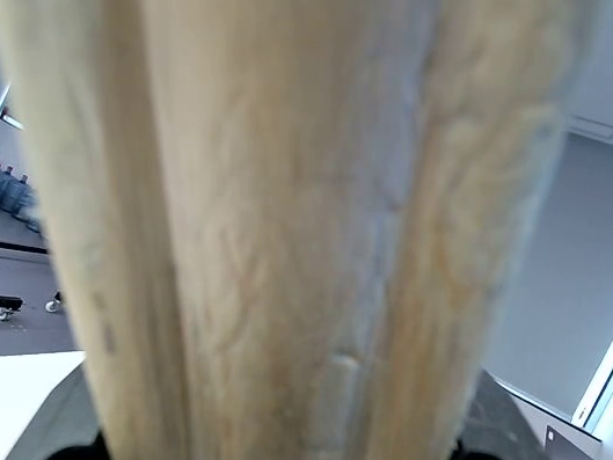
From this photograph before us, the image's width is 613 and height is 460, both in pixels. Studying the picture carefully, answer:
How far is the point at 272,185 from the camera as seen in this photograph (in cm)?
5.3

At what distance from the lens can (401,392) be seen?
0.06 meters

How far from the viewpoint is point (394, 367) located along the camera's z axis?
2.36 inches

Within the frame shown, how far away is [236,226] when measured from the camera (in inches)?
2.10

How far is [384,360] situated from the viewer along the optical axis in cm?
6.0

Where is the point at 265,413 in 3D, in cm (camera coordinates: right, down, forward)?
(-0.7, 3.2, 5.9)

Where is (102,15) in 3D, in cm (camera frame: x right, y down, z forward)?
(-2.8, -3.0, 5.0)

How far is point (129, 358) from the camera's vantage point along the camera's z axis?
5.8 cm

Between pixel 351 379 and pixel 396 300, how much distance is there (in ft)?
0.05

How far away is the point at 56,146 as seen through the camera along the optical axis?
0.05 m

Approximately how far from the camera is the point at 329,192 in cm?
5.3

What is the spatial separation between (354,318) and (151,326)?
3.4 cm

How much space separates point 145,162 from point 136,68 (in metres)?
0.01

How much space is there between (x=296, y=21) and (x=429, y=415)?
65 millimetres

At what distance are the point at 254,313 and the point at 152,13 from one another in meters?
0.04

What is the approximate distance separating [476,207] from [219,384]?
0.05 m

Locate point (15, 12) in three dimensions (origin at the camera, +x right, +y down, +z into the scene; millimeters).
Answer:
(-42, -32, 51)

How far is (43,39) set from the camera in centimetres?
5.1
